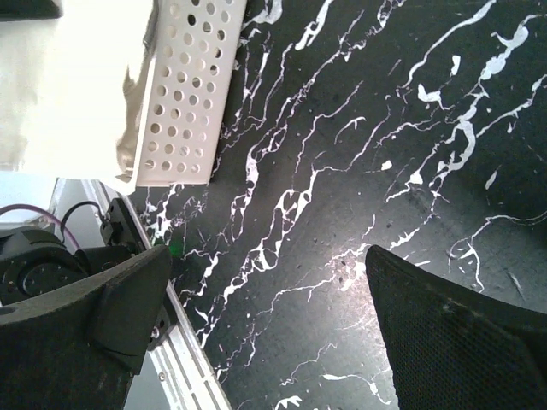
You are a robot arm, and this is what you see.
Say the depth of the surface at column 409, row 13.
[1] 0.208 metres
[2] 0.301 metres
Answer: 1
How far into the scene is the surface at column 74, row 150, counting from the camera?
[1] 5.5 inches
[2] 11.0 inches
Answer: 2
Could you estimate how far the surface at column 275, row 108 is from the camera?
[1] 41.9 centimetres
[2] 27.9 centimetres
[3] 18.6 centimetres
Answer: 2
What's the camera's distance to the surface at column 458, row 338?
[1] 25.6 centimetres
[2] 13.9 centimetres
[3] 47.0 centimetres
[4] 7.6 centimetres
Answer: 4
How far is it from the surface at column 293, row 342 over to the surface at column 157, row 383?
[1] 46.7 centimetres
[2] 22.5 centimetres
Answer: 2
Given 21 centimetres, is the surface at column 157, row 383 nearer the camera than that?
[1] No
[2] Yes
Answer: 1
